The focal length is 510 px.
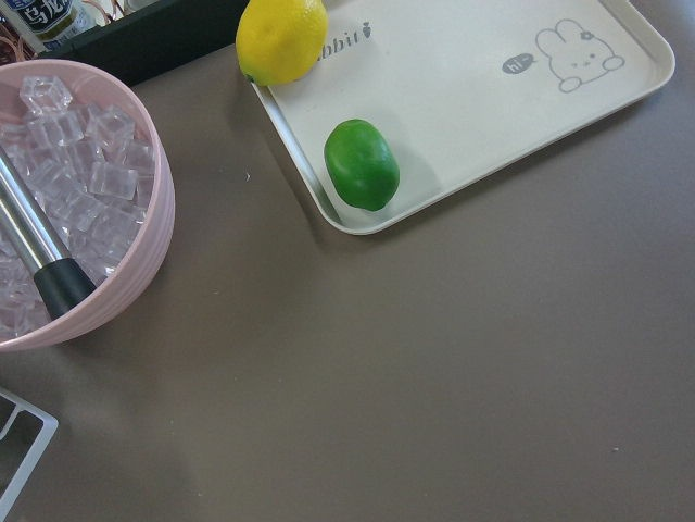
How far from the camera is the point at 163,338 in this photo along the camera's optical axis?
1.208 ft

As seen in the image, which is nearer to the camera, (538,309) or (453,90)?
(538,309)

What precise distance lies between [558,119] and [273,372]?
0.958 ft

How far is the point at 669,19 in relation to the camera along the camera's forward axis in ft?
1.377

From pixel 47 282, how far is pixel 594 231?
0.363 meters

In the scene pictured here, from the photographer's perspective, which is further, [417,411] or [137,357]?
[137,357]

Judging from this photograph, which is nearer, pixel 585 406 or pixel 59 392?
pixel 585 406

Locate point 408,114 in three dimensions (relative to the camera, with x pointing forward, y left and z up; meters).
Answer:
(0.410, -0.049, 0.121)

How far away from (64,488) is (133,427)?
0.058 m

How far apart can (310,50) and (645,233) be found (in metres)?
0.287

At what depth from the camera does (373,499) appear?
32.1cm

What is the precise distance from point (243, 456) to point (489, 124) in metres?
0.306

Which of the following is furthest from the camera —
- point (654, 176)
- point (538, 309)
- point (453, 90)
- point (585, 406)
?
point (453, 90)

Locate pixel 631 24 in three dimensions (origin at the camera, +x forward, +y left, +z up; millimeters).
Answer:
(416, -235, 198)

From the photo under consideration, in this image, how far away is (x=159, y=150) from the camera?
0.306 metres

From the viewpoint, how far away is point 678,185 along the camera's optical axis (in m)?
0.372

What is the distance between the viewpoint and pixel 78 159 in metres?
0.348

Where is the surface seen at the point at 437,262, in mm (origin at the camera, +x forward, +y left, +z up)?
(369, -65, 1)

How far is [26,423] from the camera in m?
0.349

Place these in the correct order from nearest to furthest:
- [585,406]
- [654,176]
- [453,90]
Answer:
1. [585,406]
2. [654,176]
3. [453,90]

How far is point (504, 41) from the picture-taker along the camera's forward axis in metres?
0.425

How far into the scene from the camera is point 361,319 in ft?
1.181

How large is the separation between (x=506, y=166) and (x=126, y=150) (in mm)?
278
